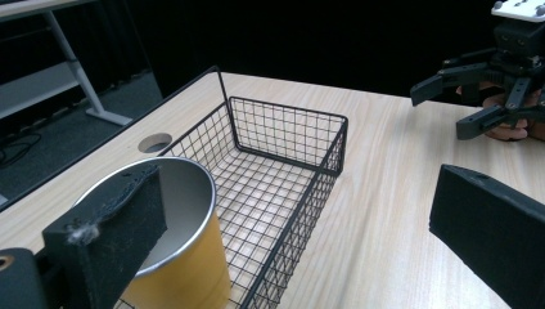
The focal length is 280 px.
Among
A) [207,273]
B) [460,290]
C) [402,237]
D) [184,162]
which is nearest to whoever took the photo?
[207,273]

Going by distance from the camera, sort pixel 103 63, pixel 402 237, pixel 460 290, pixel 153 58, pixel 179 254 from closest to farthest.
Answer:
pixel 179 254
pixel 460 290
pixel 402 237
pixel 153 58
pixel 103 63

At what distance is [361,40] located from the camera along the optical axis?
2.394ft

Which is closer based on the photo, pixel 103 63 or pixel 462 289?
pixel 462 289

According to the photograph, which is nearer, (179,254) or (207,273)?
(179,254)

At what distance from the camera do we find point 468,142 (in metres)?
0.353

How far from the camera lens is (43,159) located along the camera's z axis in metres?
1.595

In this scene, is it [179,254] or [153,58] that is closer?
[179,254]

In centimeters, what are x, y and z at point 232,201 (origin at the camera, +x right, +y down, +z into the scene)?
(-4.5, 5.2, 30.8)

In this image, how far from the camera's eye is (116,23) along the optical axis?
2.146 m

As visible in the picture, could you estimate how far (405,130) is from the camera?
1.259 ft

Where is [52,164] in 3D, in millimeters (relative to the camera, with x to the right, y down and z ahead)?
(-1235, 53, 1549)

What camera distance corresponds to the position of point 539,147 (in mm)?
334

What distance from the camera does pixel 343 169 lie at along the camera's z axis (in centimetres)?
33.6

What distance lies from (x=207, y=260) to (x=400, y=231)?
189 mm

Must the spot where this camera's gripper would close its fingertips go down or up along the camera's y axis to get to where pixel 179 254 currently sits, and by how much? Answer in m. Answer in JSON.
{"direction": "down", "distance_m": 0.040}

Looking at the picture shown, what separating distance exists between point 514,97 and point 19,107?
214.2 cm

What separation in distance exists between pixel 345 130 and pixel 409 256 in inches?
5.11

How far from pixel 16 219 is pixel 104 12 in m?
2.276

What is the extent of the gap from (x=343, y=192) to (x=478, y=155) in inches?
6.95

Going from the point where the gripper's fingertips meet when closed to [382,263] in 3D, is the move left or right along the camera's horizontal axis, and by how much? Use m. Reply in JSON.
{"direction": "right", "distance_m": 0.085}

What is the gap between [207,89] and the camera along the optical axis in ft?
1.788

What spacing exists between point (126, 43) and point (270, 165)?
243.2cm

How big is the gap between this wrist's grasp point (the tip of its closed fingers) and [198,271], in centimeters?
8.5

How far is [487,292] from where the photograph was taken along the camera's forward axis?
8.43 inches

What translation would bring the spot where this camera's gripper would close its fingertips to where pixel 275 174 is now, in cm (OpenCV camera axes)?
(-0.6, 1.6, 22.2)

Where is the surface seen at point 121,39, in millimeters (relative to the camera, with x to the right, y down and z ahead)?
(-1211, -924, 2220)
